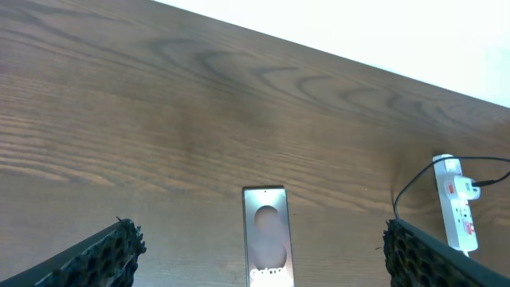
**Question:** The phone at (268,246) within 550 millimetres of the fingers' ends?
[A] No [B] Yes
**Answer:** B

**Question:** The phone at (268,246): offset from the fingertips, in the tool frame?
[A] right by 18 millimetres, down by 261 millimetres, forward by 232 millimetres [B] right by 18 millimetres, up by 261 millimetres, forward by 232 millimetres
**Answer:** A

